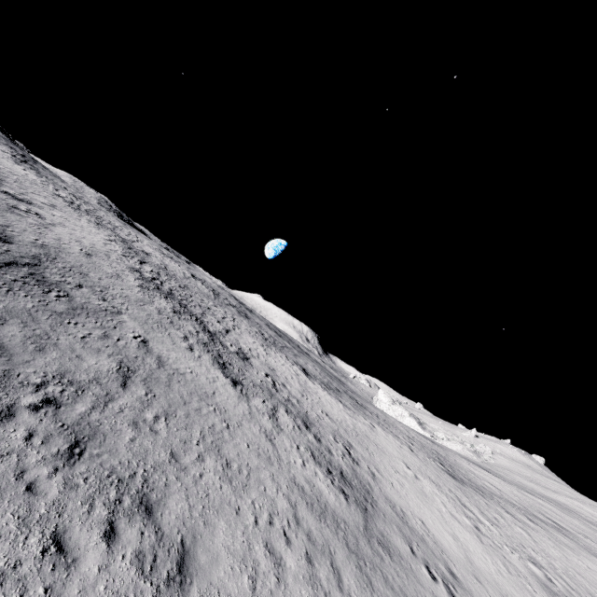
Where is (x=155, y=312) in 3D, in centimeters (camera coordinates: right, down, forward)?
(-1042, 105, 2172)

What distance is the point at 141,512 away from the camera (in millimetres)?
7773

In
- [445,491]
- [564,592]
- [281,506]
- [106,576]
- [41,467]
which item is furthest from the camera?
[445,491]

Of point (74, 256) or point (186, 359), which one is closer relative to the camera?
point (186, 359)

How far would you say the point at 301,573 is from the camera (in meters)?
9.30

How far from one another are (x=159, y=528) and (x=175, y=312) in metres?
19.6

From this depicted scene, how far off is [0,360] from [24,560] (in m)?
6.04

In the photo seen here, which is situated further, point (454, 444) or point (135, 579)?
point (454, 444)

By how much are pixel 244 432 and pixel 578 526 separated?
48.8m

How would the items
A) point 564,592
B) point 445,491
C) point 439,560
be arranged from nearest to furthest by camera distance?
point 439,560 → point 564,592 → point 445,491

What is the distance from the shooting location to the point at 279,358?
36.9m

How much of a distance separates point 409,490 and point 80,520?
20701 mm

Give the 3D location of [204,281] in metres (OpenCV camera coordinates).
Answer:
(-20.92, -3.85, 66.62)

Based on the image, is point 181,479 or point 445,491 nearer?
point 181,479

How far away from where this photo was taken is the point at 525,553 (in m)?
21.5

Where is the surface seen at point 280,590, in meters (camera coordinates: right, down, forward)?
(-0.51, 8.16, 8.35)

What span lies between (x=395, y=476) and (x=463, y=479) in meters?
15.9

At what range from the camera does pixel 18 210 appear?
22.2 metres

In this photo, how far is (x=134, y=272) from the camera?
93.3ft

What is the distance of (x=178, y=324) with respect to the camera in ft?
75.2

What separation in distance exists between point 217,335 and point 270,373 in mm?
5956

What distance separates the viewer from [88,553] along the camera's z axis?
6.27 meters

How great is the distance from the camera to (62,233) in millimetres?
24438
